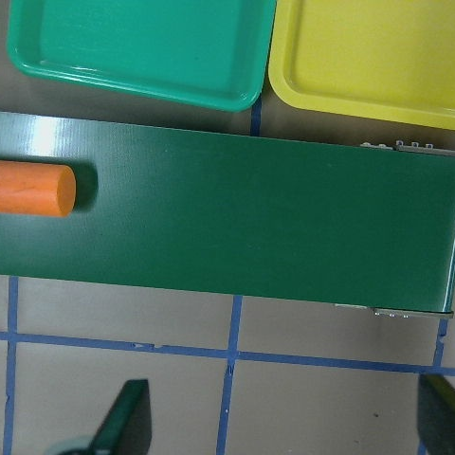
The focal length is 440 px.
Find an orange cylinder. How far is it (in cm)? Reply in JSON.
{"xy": [3, 187], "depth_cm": 37.5}
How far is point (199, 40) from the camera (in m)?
0.452
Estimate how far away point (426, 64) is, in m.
0.463
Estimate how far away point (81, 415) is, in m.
0.513
